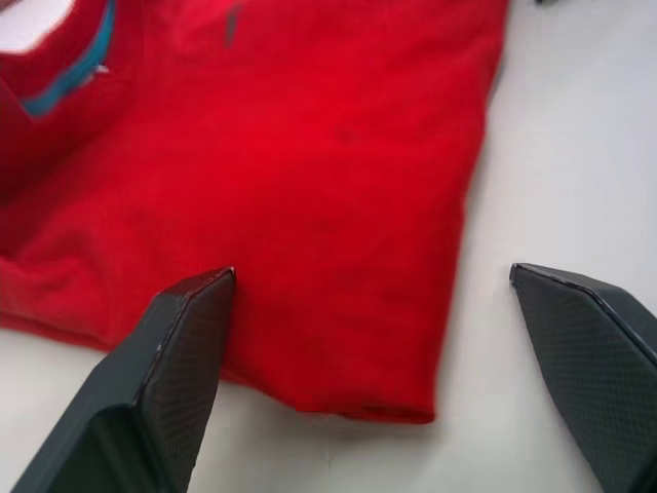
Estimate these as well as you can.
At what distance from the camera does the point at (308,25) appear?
Approximately 16.4 centimeters.
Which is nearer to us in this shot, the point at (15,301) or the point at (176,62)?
The point at (15,301).
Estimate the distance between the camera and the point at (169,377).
Approximately 6.3 centimeters.
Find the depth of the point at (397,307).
Approximately 9.1 centimeters.
